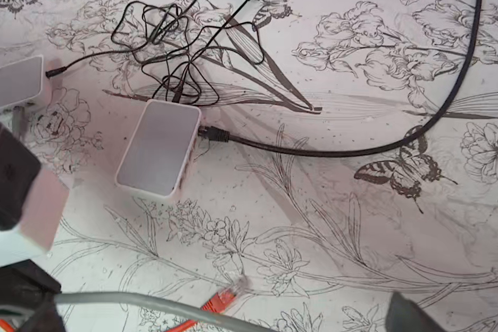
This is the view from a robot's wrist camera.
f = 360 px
To push the white switch off the nearer of the photo's left and right edges, which side of it do I poke, right or left? right
After applying np.flipud to the image, which would appear higher, the orange plug or the white switch? the orange plug
